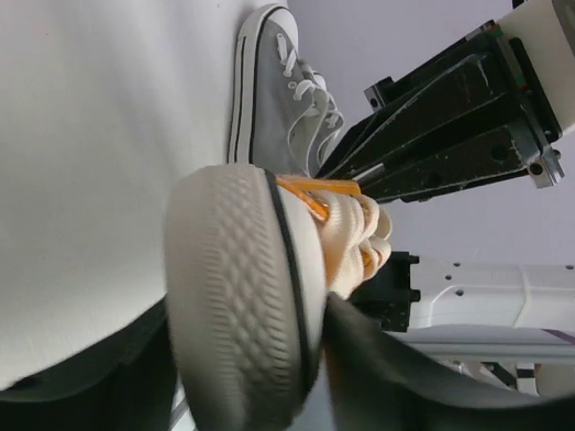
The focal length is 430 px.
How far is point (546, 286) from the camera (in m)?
0.398
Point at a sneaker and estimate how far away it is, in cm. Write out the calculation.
Position in the image: (279, 110)
Edge pixels: (236, 86), (323, 92)
Span in pixels = sqrt((323 - 236)^2 + (92 - 86)^2) = 87 px
True span: about 9.5 cm
Depth = focal length * true span / span in pixels = 430 * 9.5 / 87 = 47.0 cm
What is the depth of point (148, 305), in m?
0.307
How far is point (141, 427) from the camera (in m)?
0.097
